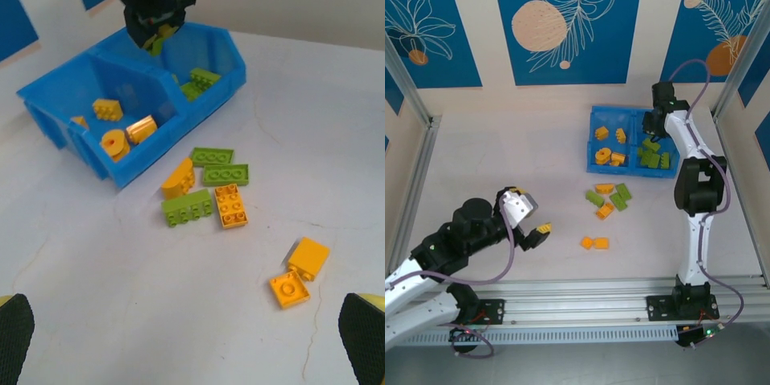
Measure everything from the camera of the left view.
How long is a straight line from the fingertips to the loose legos at pixel (207, 194)? Measure in inches. Number only.
12.6

